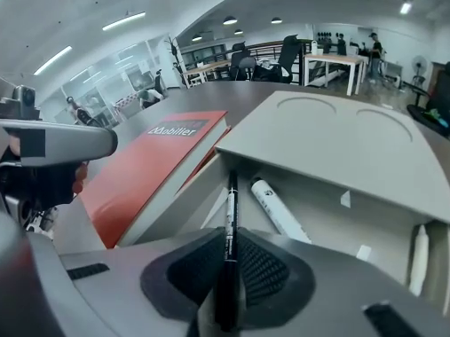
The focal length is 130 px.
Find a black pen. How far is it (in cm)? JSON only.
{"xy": [229, 231], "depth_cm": 10.6}
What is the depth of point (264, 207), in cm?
10.9
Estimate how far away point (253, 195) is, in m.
0.13
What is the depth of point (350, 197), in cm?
9.3
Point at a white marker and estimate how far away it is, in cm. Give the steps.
Pixel: (277, 208)
Edge pixels: (269, 220), (287, 206)
Size in pixels = √((287 − 269)² + (220 − 206)²) = 23 px
Physical size ≈ 1.8 cm
Depth = focal length × physical size / size in pixels = 130 × 1.8 / 23 = 10.2 cm
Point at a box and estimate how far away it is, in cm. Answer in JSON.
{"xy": [344, 149], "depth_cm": 9.4}
